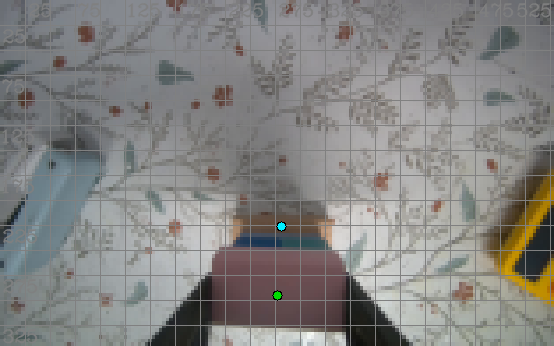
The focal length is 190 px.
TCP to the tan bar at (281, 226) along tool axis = 52 mm
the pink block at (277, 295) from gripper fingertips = 9 mm
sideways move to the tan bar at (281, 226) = Right: 5 mm
